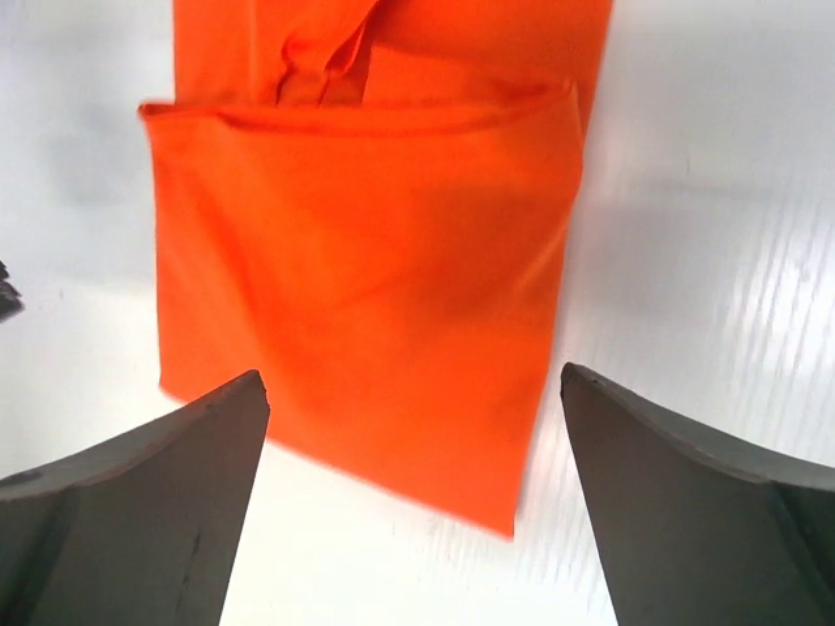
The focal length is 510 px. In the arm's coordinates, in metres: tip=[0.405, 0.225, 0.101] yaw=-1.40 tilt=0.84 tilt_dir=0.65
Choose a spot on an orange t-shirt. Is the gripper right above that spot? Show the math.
Orange t-shirt: at (380, 261)
Where the gripper would land: (501, 327)
Gap right in the picture: about -0.056 m
Gap up in the picture: about 0.028 m
Picture right, in the arm's axes = (cos(yaw), sin(yaw)) = (cos(-1.40), sin(-1.40)) = (0.170, -0.985)
Picture up, in the arm's axes = (-sin(yaw), cos(yaw)) = (0.985, 0.170)
Move = gap right * picture right + gap up * picture up = -0.056 * (0.170, -0.985) + 0.028 * (0.985, 0.170) = (0.018, 0.060) m
Target = tip + move = (0.405, 0.225) + (0.018, 0.060) = (0.423, 0.285) m
Length of the move = sqrt(0.018^2 + 0.060^2) = 0.063 m
Lined up (within 0.02 m)? 0.063 >= 0.02, so no
